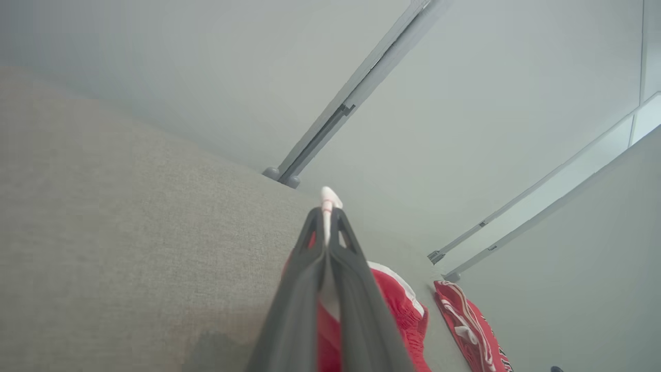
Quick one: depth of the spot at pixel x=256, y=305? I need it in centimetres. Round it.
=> 21cm.
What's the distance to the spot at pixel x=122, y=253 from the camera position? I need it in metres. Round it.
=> 0.17m.
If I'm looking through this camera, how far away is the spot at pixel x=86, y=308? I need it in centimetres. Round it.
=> 14cm.
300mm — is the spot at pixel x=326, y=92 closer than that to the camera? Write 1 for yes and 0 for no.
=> 0
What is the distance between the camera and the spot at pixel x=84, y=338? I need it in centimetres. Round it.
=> 13cm.
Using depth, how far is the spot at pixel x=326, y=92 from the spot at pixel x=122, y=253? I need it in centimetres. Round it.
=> 55cm.
